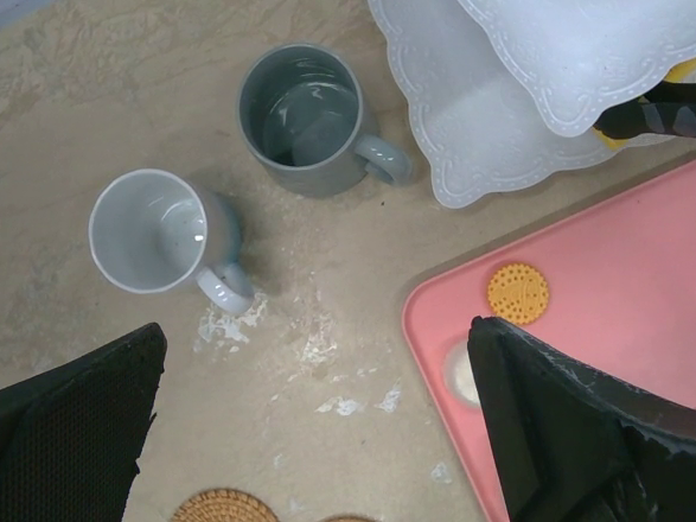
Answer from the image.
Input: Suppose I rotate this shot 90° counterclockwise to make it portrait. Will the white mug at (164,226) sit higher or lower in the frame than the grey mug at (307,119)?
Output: Lower.
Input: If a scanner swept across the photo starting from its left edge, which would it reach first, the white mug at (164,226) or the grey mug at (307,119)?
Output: The white mug.
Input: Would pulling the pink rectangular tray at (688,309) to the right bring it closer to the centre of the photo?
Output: No.
